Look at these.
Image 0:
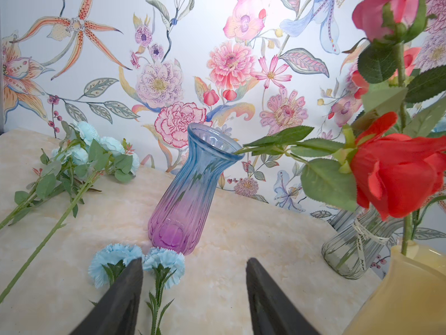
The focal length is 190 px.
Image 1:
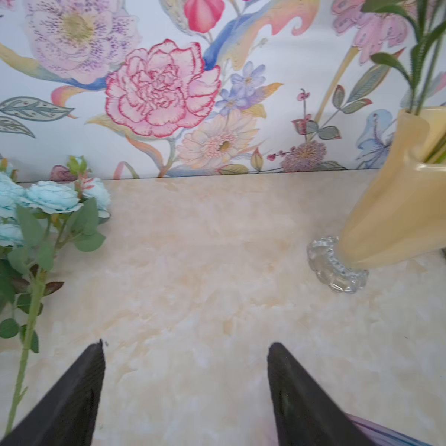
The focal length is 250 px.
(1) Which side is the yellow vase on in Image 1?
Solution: Right.
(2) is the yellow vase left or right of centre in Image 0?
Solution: Right.
